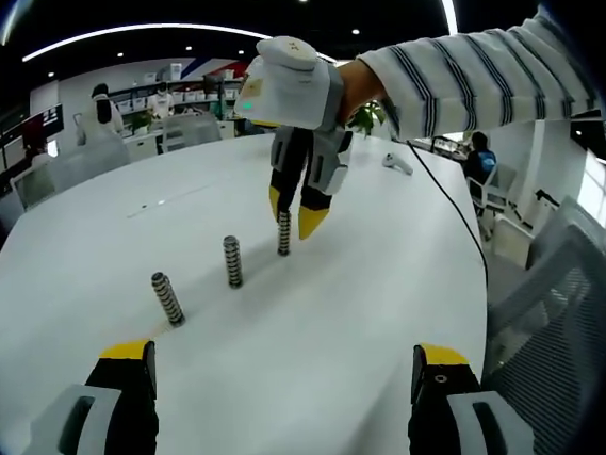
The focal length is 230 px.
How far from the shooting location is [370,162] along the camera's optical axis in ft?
2.711

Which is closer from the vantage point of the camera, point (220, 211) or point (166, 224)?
point (166, 224)

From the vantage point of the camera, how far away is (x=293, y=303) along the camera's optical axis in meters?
0.213

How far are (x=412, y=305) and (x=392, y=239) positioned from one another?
5.42 inches

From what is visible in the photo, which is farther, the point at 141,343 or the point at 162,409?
the point at 162,409

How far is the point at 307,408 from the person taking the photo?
0.123 m

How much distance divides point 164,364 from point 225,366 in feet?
0.177

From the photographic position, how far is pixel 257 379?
0.460 ft

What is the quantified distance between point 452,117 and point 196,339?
31.4cm

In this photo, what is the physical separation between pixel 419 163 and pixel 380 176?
1.691 feet

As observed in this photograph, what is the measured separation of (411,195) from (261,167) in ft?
1.381

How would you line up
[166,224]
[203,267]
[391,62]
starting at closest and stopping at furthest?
1. [391,62]
2. [203,267]
3. [166,224]

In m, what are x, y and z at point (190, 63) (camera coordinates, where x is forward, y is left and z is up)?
(4.392, 2.952, 4.600)

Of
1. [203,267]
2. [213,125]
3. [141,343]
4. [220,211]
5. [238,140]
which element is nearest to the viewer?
[141,343]

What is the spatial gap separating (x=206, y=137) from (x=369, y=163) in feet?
6.909

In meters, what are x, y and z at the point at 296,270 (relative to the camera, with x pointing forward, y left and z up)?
(0.258, 0.007, -0.049)

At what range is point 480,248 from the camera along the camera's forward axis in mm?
322

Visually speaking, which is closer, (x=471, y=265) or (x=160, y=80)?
(x=471, y=265)

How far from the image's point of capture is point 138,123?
7.979 feet

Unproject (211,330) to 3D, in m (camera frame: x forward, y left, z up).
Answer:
(0.174, 0.081, -0.092)

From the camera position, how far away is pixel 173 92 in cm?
429.1

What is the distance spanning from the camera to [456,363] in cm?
7.3

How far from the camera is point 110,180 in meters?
0.561
